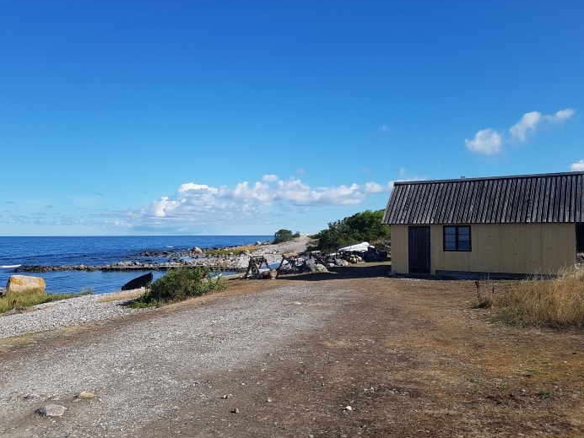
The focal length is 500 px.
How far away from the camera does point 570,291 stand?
496 inches

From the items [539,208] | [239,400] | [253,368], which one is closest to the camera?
[239,400]

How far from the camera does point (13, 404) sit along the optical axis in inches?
276

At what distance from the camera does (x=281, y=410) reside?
649 cm

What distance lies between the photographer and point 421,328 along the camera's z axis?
11.7m

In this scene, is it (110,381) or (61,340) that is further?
(61,340)

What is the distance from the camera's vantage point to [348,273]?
2612cm

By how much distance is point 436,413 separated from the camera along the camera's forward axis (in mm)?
6198

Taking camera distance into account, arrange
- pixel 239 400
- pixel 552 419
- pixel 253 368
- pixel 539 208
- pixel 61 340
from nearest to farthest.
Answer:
pixel 552 419 < pixel 239 400 < pixel 253 368 < pixel 61 340 < pixel 539 208

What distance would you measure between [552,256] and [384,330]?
1287 centimetres

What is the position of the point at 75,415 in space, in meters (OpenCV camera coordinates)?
(-2.79, 2.53, 6.47)

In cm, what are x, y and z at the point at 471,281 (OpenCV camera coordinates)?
(736, 256, 2086)

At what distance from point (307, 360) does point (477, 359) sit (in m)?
2.91

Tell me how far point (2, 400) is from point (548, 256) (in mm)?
20319

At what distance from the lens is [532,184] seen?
73.2 ft

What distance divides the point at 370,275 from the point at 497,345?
14.6 m

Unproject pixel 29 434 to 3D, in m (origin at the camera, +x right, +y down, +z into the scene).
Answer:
(-3.08, 2.53, 5.90)

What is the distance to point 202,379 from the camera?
805cm

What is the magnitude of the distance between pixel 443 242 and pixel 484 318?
10.7m

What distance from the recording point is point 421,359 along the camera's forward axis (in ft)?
29.0

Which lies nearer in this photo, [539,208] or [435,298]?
[435,298]

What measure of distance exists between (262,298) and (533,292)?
8.52 metres
